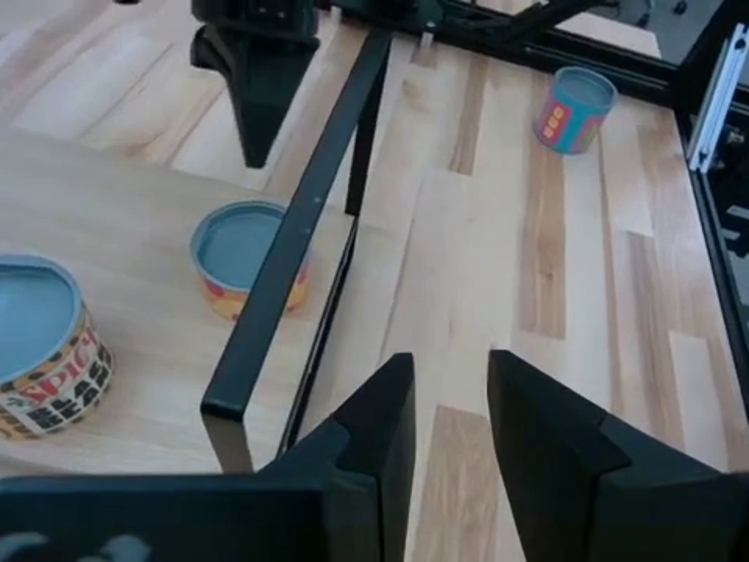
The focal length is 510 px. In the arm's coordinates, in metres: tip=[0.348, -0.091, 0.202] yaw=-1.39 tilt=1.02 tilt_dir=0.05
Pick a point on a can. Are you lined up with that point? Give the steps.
Can: pixel (5, 352)
Spot straight below the gripper: (340, 552)
Offset right in the image ~ -0.152 m
Offset up in the image ~ 0.051 m
Image right, in the arm's axes = (cos(yaw), sin(yaw)) = (cos(-1.39), sin(-1.39)) = (0.180, -0.984)
Image up, in the arm's axes = (-sin(yaw), cos(yaw)) = (0.984, 0.180)
Move = offset right * image right + offset up * image up = -0.152 * (0.180, -0.984) + 0.051 * (0.984, 0.180) = (0.023, 0.159) m
Goal = tip + move = (0.348, -0.091) + (0.023, 0.159) = (0.371, 0.068) m
Length of the move = sqrt(0.023**2 + 0.159**2) = 0.161 m
Lined up (within 0.02 m)? 0.161 >= 0.02, so no
